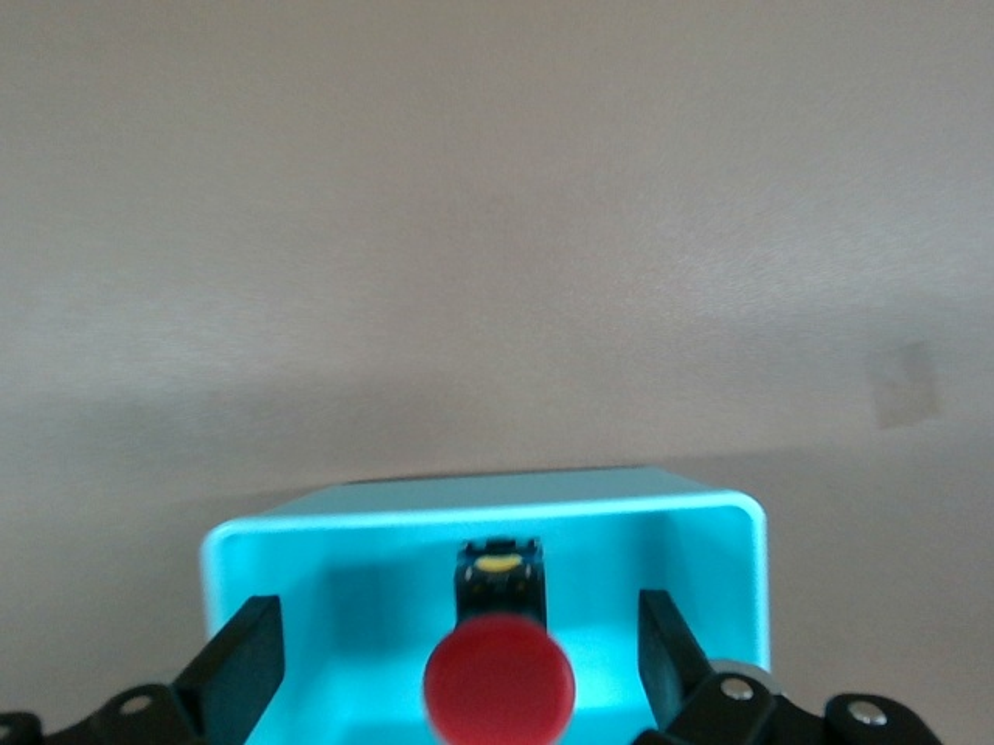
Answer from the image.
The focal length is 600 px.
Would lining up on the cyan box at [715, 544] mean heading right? yes
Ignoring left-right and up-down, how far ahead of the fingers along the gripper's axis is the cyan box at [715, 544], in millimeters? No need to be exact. 11 millimeters
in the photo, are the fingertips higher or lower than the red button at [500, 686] higher
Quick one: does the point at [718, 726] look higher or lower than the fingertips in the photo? lower
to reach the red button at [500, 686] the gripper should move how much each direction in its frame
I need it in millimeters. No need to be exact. right 10 millimeters, then down 8 millimeters, then back 24 millimeters
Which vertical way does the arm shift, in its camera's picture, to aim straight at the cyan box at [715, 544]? up
